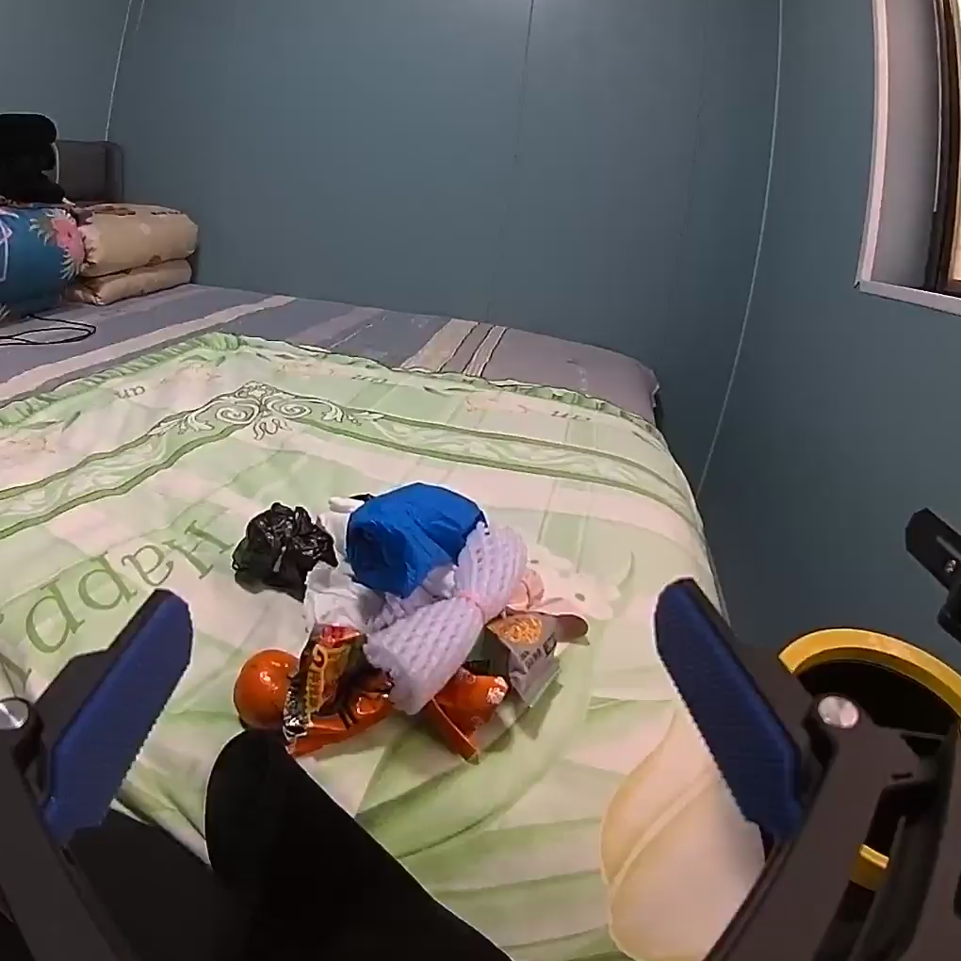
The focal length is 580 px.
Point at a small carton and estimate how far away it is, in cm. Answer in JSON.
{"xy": [522, 652], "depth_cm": 34.6}
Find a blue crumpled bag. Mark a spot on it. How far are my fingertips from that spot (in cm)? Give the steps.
Where the fingertips would meet: pixel (421, 580), depth ≈ 13.1 cm
Blue crumpled bag: pixel (414, 548), depth ≈ 36.1 cm
Ahead = object depth − fingertip depth = 36.1 − 13.1 = 23.0 cm
Right of the fingertips ≈ -0.5 cm
Down from the fingertips ≈ 4.0 cm
Distance = √(ahead² + right² + down²) = √(23.0² + (-0.5)² + 4.0²) = 23.4 cm
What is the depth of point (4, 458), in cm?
58.2
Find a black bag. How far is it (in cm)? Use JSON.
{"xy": [282, 544], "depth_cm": 43.9}
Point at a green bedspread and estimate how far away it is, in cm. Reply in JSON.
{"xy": [122, 534], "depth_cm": 49.1}
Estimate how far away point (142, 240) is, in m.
1.812
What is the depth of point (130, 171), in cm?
221.1
